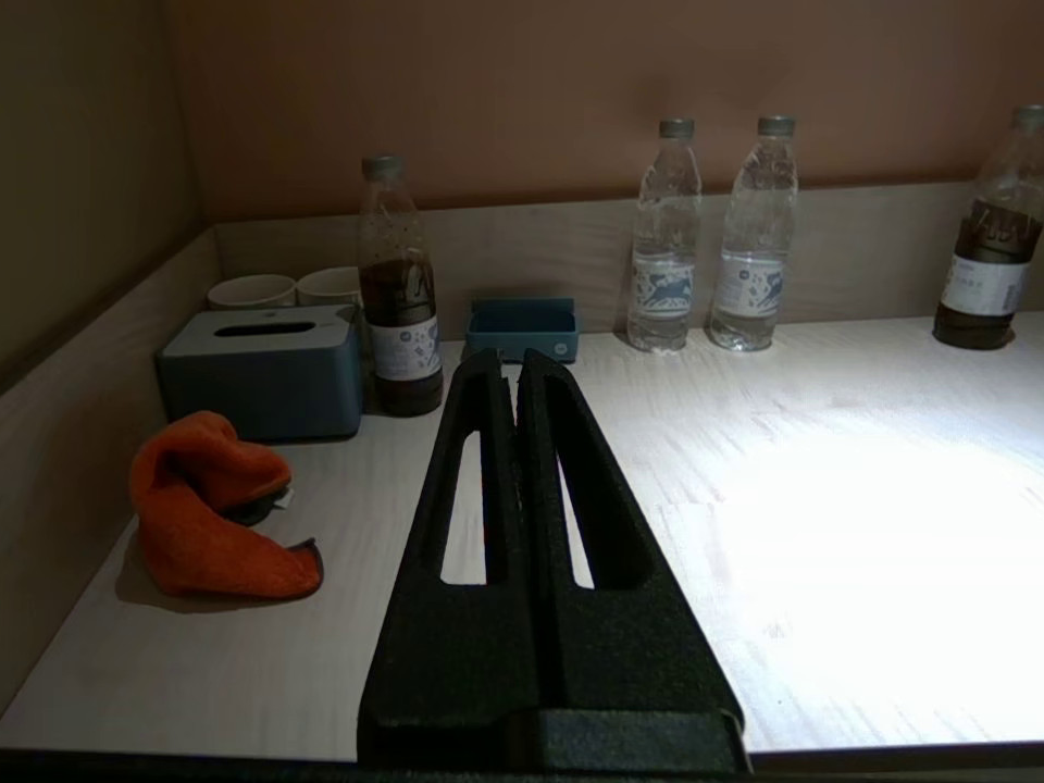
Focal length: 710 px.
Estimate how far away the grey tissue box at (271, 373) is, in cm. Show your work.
Actual size ≈ 16.8 cm
Edge pixels: (159, 380), (359, 369)
Apparent size = √((359 - 159)² + (380 - 369)²) = 200 px
Distance from the camera = focal length · actual size / apparent size = 710 · 16.8 / 200 = 59.6 cm
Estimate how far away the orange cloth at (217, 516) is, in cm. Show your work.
Actual size ≈ 12.2 cm
Edge pixels: (184, 418), (244, 594)
Apparent size = √((244 - 184)² + (594 - 418)²) = 186 px
Distance from the camera = focal length · actual size / apparent size = 710 · 12.2 / 186 = 46.6 cm
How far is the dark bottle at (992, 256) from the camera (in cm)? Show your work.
Actual size ≈ 22.7 cm
Edge pixels: (966, 347), (1036, 106)
Apparent size = √((1036 - 966)² + (347 - 106)²) = 251 px
Distance from the camera = focal length · actual size / apparent size = 710 · 22.7 / 251 = 64.2 cm
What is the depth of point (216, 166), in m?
0.728
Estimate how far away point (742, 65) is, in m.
0.694
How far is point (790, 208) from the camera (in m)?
0.685
